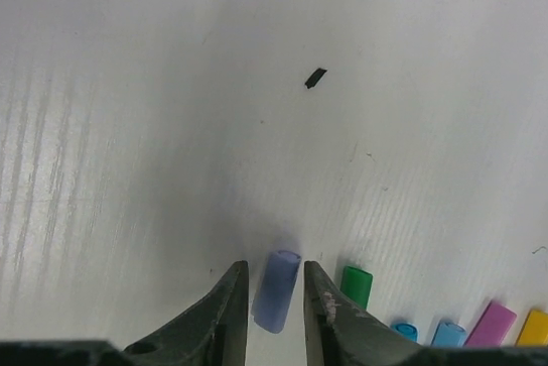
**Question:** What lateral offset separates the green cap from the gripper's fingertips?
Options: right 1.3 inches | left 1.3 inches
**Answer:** right 1.3 inches

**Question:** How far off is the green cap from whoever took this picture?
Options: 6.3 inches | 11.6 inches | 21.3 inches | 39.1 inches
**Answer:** 6.3 inches

